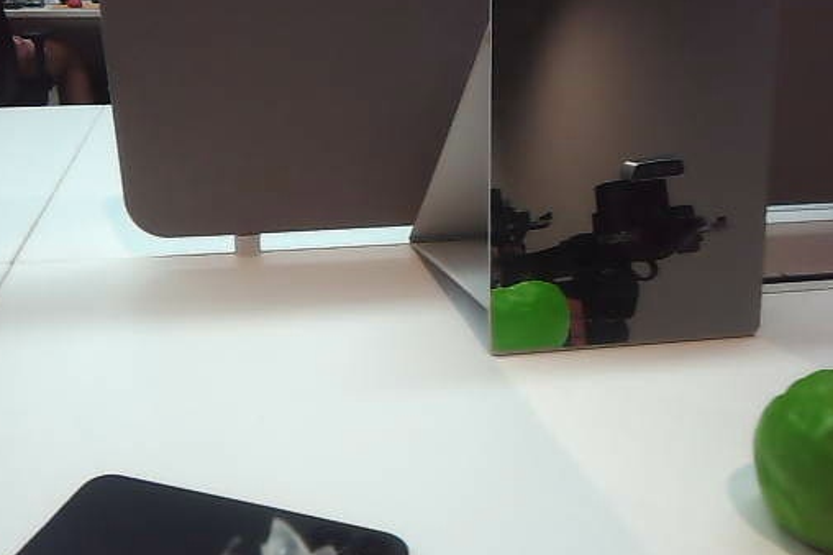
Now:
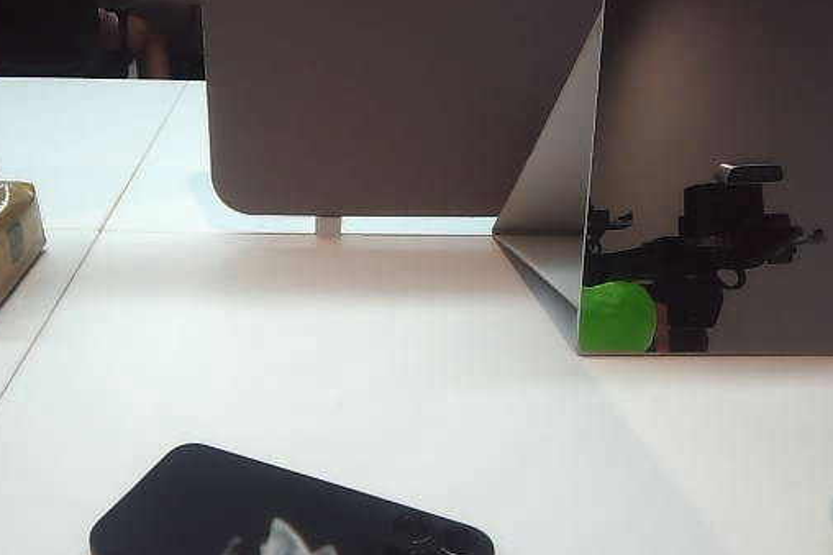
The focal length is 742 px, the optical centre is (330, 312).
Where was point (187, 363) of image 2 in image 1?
[104, 393]
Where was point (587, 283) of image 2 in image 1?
[502, 284]
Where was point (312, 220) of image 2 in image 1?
[231, 239]
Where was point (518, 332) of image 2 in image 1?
[435, 337]
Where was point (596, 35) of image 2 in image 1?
[486, 46]
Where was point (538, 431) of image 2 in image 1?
[455, 433]
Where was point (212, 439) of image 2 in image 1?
[127, 469]
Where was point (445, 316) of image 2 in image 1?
[364, 326]
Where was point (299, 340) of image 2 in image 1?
[218, 361]
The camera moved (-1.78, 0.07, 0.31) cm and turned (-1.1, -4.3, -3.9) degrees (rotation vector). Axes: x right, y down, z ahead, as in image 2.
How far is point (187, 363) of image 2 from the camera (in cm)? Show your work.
Same point in image 1: (104, 393)
Lens distortion: small
Corrected for the turn = (104, 393) rotated by (1.1, 4.3, 3.9) degrees = (160, 364)
Parallax in x = 160 - 187 = -27 px
Pixels from centre = 160 - 330 = -170 px
Depth = (focal length * move right - pixels from centre * move ahead) / parallax = (742 * (-1.78) - (-170) * 0.31) / (-27) = (-1320.76 - (-52.7)) / (-27) = -1268.06 / (-27) = 47.0 cm
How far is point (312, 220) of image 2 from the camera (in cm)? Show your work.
Same point in image 1: (231, 239)
Lens distortion: small
Corrected for the turn = (231, 239) rotated by (1.1, 4.3, 3.9) degrees = (293, 220)
Parallax in x = 293 - 312 = -19 px
Pixels from centre = 293 - 330 = -37 px
Depth = (focal length * move right - pixels from centre * move ahead) / parallax = (742 * (-1.78) - (-37) * 0.31) / (-19) = (-1320.76 - (-11.47)) / (-19) = -1309.29 / (-19) = 68.9 cm
